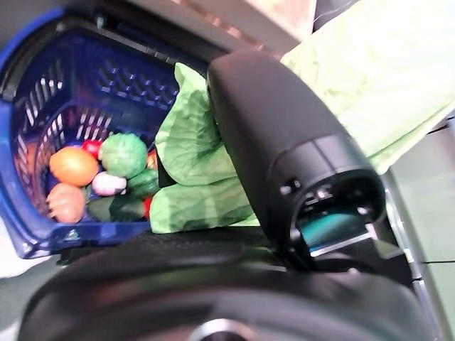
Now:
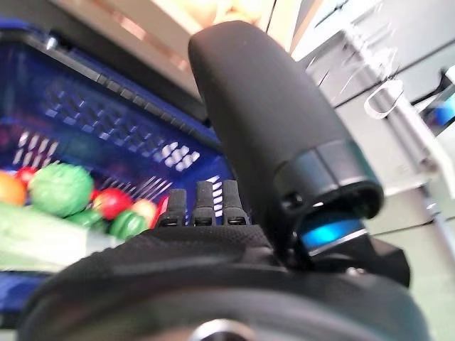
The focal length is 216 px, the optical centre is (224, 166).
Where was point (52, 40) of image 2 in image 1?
[99, 18]
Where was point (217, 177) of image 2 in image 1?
hidden
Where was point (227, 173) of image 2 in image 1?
hidden
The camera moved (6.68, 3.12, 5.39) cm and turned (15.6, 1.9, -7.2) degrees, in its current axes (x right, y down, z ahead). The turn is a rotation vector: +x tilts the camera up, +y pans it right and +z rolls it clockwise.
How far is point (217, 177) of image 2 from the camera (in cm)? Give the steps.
Match in image 1: hidden, so can't triangulate
Depth by eye ≈ 45.2 cm
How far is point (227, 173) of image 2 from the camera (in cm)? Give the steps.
Match in image 1: hidden, so can't triangulate
Depth by eye ≈ 44.0 cm
